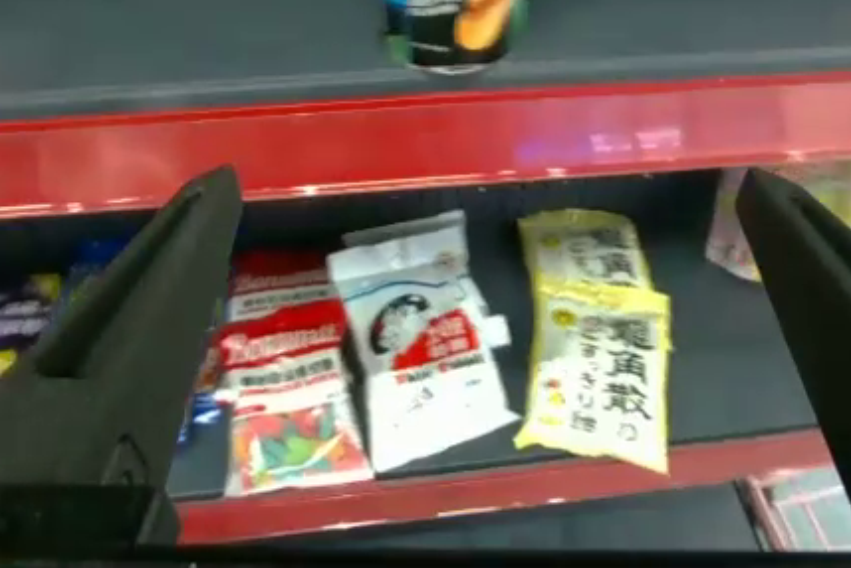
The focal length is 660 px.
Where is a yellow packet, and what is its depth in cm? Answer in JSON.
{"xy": [604, 326], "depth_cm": 65.4}
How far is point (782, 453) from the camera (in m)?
0.623
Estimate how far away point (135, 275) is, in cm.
9.2
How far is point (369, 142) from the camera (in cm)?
27.1
